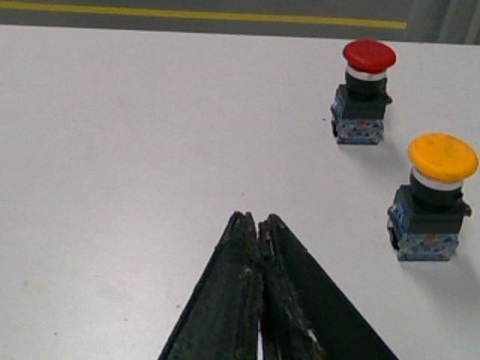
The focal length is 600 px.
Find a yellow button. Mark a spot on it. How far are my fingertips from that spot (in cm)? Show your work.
Where the fingertips would meet: at (240, 231), depth ≈ 10.0 cm
Yellow button: at (443, 158), depth ≈ 32.7 cm
Forward = object depth - fingertip depth = 32.7 - 10.0 = 22.7 cm
Right of the fingertips ≈ 13.0 cm
Down from the fingertips ≈ 1.1 cm
Total distance = √(forward² + right² + down²) = √(22.7² + 13.0² + 1.1²) = 26.2 cm
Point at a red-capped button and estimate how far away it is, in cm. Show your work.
Location: (366, 56)
Opposite edges: (344, 56), (395, 56)
Apparent span = 395 - 344 = 51 px
Physical span ≈ 3.6 cm
Depth = focal length · physical span / apparent span = 600 · 3.6 / 51 = 42.4 cm
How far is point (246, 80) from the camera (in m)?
0.53
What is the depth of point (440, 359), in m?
0.31
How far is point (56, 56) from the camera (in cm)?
56.4
